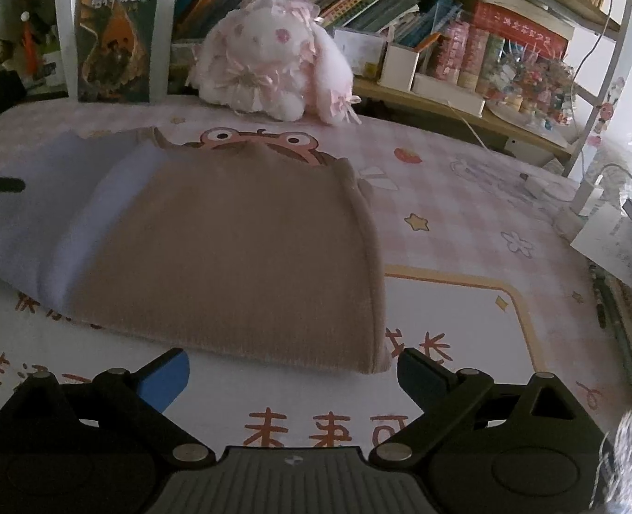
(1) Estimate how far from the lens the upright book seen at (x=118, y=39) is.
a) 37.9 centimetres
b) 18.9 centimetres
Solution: a)
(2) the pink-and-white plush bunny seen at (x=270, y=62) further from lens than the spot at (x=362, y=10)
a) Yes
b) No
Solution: b)
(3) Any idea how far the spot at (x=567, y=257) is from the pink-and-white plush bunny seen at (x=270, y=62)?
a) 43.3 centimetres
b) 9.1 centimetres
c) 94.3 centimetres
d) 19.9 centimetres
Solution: a)
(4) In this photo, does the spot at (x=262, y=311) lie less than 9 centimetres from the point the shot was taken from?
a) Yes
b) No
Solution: b)
